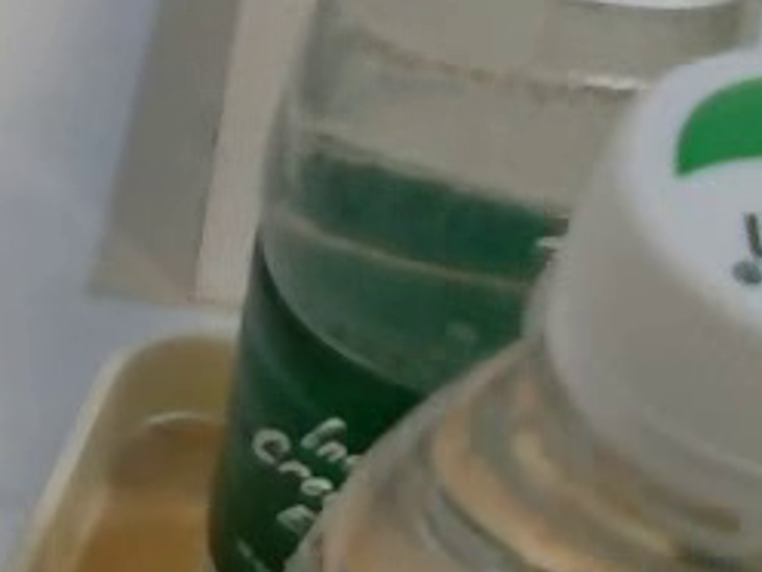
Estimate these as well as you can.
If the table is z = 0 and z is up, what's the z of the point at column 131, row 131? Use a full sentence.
Relative to the table, the height of the point at column 131, row 131 is 0.000 m.

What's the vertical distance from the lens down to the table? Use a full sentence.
The camera is 0.279 m above the table.

